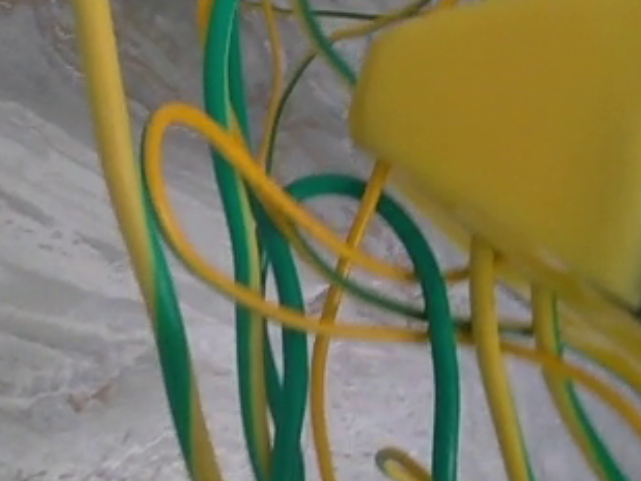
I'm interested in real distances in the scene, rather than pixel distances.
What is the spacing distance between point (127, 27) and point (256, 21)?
4.9 cm

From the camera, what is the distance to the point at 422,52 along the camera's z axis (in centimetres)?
9.6

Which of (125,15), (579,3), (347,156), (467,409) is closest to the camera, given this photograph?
(579,3)

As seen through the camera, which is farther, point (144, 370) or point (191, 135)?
point (191, 135)

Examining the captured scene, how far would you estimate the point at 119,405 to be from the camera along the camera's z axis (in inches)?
6.97

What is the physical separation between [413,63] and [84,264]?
0.103 metres

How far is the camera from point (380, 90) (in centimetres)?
9.9

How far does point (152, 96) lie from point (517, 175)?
129 millimetres

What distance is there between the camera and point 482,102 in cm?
9.0

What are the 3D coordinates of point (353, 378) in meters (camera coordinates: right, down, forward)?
(0.010, 0.042, 0.249)

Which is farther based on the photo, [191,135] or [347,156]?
[347,156]

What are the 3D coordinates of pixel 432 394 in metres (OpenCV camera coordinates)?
(0.038, 0.053, 0.283)

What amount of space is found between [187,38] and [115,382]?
0.091 metres

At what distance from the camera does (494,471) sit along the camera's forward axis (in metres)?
0.311

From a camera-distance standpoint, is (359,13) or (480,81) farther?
(359,13)

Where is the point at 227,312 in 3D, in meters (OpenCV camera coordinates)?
(-0.024, 0.018, 0.208)

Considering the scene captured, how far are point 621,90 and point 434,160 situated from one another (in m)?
0.020

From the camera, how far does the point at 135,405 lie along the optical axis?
180 millimetres

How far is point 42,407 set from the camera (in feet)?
0.528

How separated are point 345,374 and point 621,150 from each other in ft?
0.565

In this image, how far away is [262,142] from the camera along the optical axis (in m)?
0.227

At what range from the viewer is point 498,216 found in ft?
0.288

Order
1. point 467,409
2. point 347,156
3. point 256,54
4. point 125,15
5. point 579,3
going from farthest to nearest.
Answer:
point 467,409 > point 347,156 > point 256,54 > point 125,15 > point 579,3
